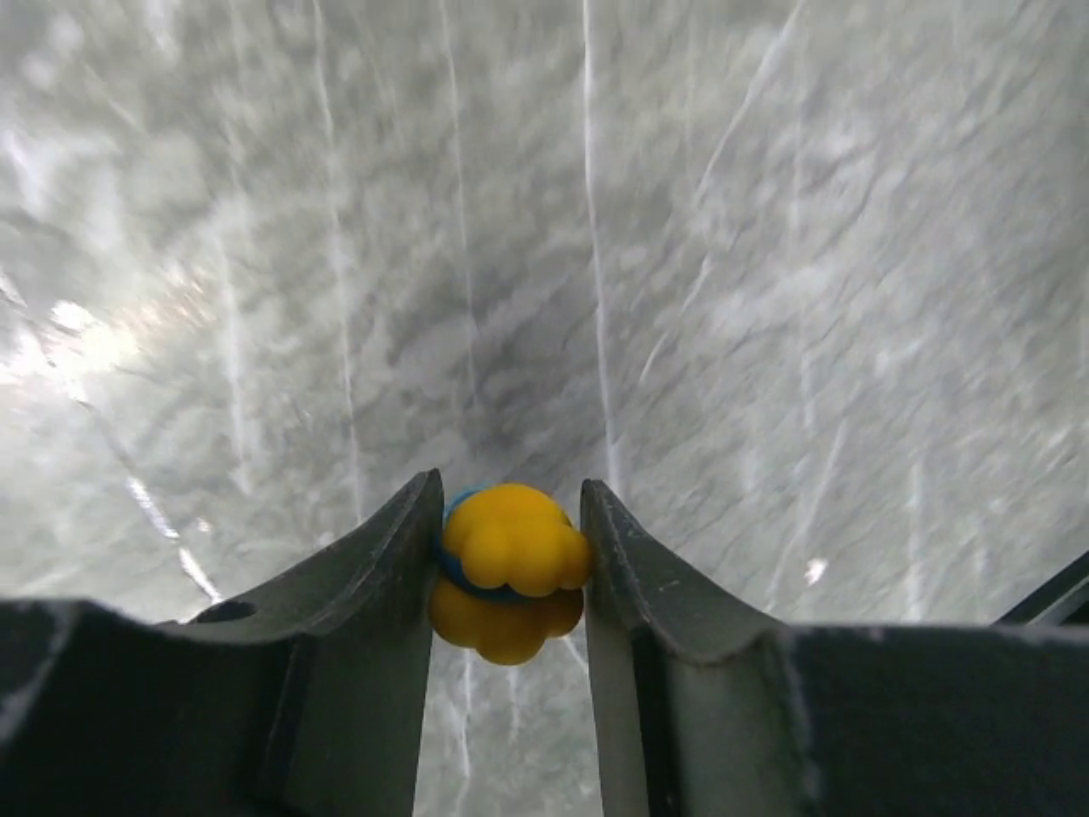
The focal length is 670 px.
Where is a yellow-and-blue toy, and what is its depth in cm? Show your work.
Location: (513, 554)
Opposite edges: (492, 661), (527, 487)
Size in the image = √((527 - 492)² + (661 - 487)²) = 177 px
True size ≈ 3.3 cm
Distance = focal length × true size / size in the image = 670 × 3.3 / 177 = 12.5 cm
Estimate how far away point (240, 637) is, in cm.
5.9
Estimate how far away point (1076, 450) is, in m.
0.280
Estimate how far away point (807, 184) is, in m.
0.223
